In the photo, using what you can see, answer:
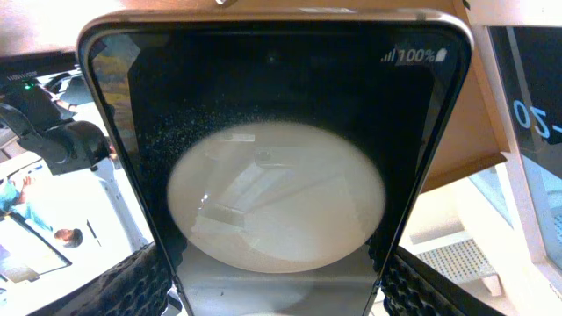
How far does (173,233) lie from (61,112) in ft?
1.605

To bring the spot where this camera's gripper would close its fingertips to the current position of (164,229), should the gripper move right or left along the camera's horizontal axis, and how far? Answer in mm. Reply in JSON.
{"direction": "left", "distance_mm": 33}

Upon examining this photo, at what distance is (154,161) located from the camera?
7.0 cm

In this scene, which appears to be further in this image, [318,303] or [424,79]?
[318,303]

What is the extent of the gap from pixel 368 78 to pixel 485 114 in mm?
1027

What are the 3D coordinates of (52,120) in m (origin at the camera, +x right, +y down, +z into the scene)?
(-0.344, -0.057, 0.423)

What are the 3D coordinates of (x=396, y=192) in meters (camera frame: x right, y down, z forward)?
(0.030, 0.009, 0.075)

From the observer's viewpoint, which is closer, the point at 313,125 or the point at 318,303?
the point at 313,125

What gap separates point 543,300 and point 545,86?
0.893 meters

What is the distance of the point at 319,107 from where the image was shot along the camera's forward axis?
62 mm

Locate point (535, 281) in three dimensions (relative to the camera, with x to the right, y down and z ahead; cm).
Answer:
(98.0, 47.4, 109.3)

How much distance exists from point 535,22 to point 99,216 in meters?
0.861

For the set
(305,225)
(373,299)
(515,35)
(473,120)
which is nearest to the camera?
(305,225)

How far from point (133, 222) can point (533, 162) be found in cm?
110.7

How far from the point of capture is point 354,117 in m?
0.063

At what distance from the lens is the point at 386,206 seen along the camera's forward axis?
78mm

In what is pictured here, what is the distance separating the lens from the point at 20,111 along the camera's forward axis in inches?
15.55

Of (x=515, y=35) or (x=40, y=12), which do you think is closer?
(x=40, y=12)

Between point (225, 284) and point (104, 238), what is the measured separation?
1.598 ft

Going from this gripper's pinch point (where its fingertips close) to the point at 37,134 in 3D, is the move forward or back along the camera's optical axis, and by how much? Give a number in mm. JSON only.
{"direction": "forward", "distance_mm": 307}

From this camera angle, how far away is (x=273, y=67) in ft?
0.188

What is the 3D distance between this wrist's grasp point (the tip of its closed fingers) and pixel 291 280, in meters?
0.008

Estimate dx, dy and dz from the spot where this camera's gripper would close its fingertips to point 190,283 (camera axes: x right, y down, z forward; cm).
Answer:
(-3.1, 0.9, 0.3)

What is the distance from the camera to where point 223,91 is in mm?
60

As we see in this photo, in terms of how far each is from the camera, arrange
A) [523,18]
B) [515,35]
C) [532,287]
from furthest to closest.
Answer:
1. [532,287]
2. [515,35]
3. [523,18]

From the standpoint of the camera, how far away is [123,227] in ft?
1.551

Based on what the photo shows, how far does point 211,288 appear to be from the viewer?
0.099 m
